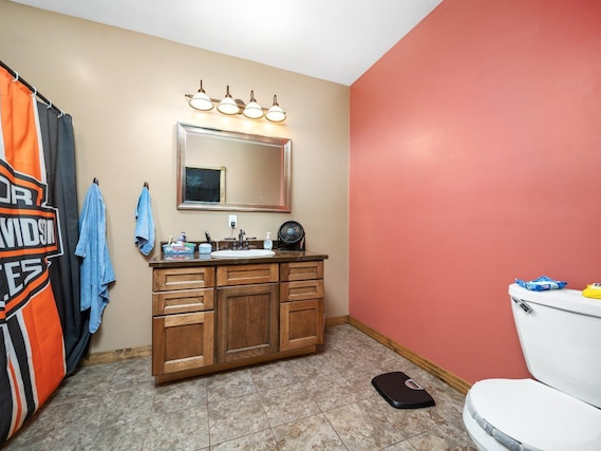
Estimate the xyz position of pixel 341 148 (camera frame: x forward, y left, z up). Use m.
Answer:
(2.70, -0.44, 0.86)

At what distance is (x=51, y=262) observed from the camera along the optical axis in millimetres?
1493

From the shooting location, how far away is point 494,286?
1.47m

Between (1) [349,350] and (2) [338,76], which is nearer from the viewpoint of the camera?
(1) [349,350]

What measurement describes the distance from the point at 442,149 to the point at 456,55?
0.61 metres

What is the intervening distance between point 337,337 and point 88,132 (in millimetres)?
2759

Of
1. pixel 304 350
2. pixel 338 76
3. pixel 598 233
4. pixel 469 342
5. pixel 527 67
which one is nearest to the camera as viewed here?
pixel 598 233

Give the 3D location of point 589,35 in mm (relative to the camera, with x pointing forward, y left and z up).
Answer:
(1138, -1274, 841)

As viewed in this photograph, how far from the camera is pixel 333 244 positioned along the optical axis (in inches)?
105

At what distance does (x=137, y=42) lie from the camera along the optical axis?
192 cm

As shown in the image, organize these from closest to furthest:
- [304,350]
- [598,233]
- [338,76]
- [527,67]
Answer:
[598,233], [527,67], [304,350], [338,76]

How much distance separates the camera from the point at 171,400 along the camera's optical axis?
1435 mm

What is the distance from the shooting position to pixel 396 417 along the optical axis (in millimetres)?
1382

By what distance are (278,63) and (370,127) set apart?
1092 millimetres

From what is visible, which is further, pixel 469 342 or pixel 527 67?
pixel 469 342

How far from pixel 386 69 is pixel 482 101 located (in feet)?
3.41

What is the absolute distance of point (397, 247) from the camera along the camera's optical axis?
212cm

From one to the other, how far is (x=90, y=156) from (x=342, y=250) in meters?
2.44

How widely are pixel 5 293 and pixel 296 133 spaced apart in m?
2.33

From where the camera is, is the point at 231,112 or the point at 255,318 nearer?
the point at 255,318

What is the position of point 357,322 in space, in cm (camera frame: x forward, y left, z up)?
(258, -59, -102)

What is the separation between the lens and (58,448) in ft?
3.57

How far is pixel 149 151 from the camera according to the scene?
1.95 metres
